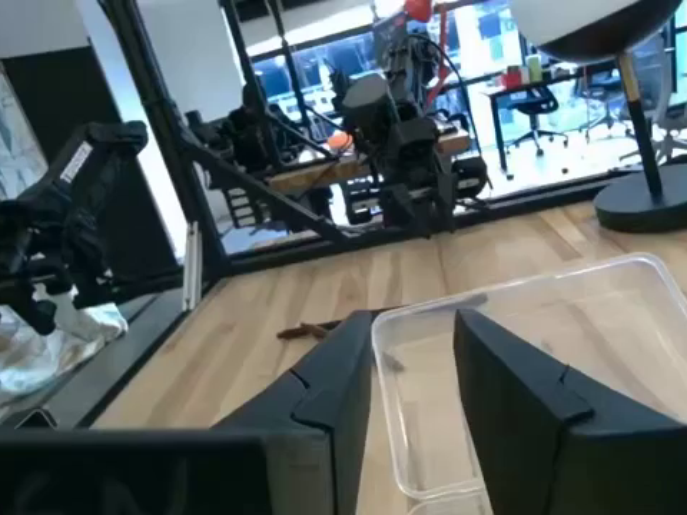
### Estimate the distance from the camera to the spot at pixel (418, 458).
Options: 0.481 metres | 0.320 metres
0.320 metres

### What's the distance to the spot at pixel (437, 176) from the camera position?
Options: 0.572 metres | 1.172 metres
0.572 metres

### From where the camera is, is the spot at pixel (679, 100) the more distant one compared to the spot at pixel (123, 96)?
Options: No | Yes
Yes

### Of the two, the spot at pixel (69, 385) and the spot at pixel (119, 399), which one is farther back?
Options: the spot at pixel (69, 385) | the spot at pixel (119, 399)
the spot at pixel (69, 385)

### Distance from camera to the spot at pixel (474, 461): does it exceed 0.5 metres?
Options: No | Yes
No

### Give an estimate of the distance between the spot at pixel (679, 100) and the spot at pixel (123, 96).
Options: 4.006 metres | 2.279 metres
4.006 metres

